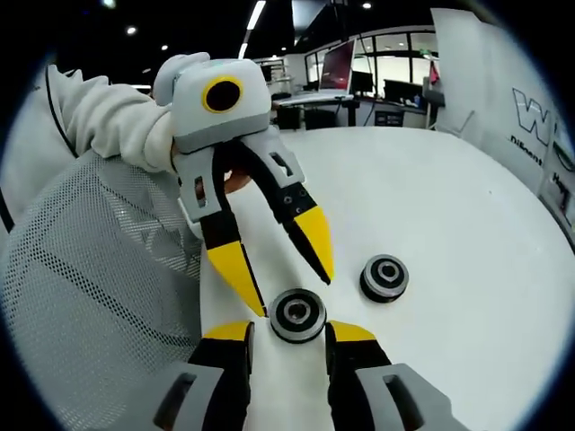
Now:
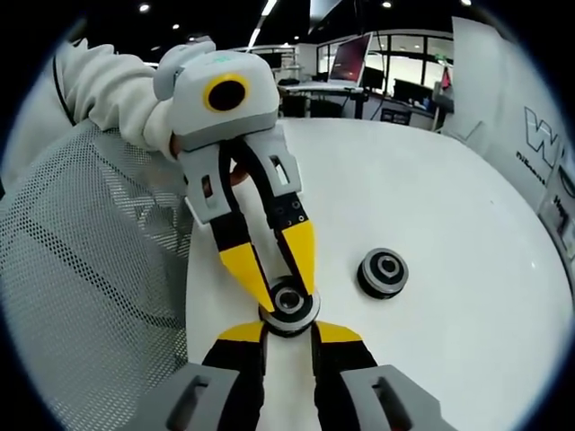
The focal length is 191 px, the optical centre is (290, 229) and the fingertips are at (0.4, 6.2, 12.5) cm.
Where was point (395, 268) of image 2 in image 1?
[395, 272]
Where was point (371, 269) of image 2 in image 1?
[372, 276]
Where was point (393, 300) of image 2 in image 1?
[395, 303]
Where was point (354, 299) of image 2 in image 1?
[358, 304]
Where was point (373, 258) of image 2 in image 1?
[373, 265]
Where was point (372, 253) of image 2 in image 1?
[372, 260]
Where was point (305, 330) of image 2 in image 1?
[316, 337]
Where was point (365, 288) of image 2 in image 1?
[367, 294]
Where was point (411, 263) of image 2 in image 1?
[412, 265]
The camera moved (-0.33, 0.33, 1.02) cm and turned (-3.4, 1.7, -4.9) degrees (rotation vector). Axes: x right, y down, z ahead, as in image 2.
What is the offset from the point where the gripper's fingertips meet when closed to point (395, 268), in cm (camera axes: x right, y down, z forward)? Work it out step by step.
In image 1: (395, 272)
Lens distortion: significant, but it mostly cancels in the depth
Without the rotation = (395, 272) rotated by (3.4, -1.7, 4.9) degrees = (383, 268)
Shift in x = 383 − 395 = -12 px
Pixels from centre = 383 − 290 = 93 px
Depth = (focal length × move right − pixels from centre × move ahead) ÷ shift = (191 × (-0.33) − 93 × 1.02) ÷ (-12) = (-63.03 − 94.86) ÷ (-12) = -157.89 ÷ (-12) = 13.2 cm
Right of the camera ≈ 8.3 cm
Down from the camera ≈ 3.0 cm
Offset = (right, down, depth) − fingertips = (8.3, 3.0, 13.2) − (0.4, 6.2, 12.5) = (7.9, -3.2, 0.7) cm
Between the fingers? no
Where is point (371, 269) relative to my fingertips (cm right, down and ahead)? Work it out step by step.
In image 1: (372, 276)
Lens distortion: small
Without the rotation = (372, 276) rotated by (3.4, -1.7, 4.9) degrees = (361, 270)
Shift in x = 361 − 371 = -10 px
Pixels from centre = 361 − 290 = 71 px
Depth = (focal length × move right − pixels from centre × move ahead) ÷ shift = (191 × (-0.33) − 71 × 1.02) ÷ (-10) = (-63.03 − 72.42) ÷ (-10) = -135.45 ÷ (-10) = 13.5 cm
Right of the camera ≈ 6.3 cm
Down from the camera ≈ 3.1 cm
Offset = (right, down, depth) − fingertips = (6.3, 3.1, 13.5) − (0.4, 6.2, 12.5) = (5.9, -3.1, 1.0) cm
Between the fingers? no
